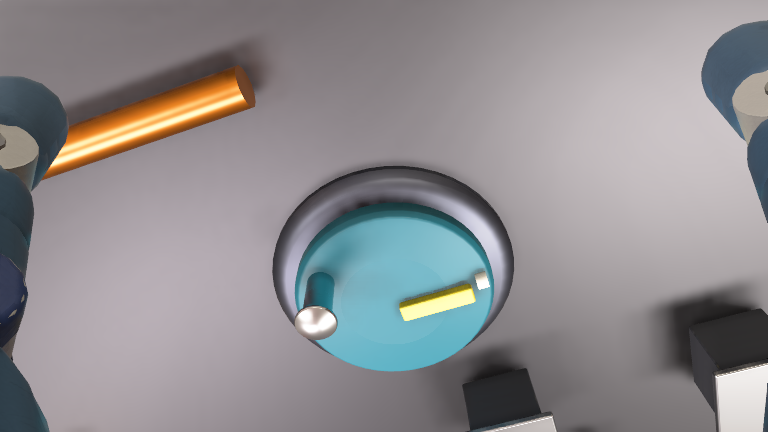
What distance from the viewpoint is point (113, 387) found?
514 millimetres

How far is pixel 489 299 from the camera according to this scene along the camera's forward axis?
430 mm

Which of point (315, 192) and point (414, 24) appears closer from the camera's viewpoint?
point (414, 24)

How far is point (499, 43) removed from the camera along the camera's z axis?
1.213 feet

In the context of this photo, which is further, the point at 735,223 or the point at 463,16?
the point at 735,223

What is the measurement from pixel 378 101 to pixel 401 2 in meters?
0.065

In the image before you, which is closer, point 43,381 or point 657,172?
point 657,172

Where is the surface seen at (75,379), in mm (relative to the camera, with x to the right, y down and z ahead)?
(-272, 144, 508)

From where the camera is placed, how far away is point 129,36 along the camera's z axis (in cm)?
36.3

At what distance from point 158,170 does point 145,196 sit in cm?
2.5

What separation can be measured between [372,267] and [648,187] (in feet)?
0.693

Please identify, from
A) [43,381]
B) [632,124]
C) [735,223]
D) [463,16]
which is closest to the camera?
[463,16]

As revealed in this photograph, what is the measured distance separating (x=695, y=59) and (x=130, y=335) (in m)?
0.476

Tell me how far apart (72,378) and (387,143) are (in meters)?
0.354

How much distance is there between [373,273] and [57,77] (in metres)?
0.246

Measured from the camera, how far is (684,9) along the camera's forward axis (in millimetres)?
362

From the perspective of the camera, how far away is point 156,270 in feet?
1.484

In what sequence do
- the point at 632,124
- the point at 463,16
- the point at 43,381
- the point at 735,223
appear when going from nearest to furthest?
the point at 463,16
the point at 632,124
the point at 735,223
the point at 43,381

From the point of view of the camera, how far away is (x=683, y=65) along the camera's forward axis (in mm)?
379

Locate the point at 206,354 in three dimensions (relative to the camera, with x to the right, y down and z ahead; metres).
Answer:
(-0.153, 0.119, 0.497)

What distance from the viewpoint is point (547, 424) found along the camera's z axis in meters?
0.460

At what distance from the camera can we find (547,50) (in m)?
0.373

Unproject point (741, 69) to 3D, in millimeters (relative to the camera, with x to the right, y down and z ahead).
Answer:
(62, -25, 100)
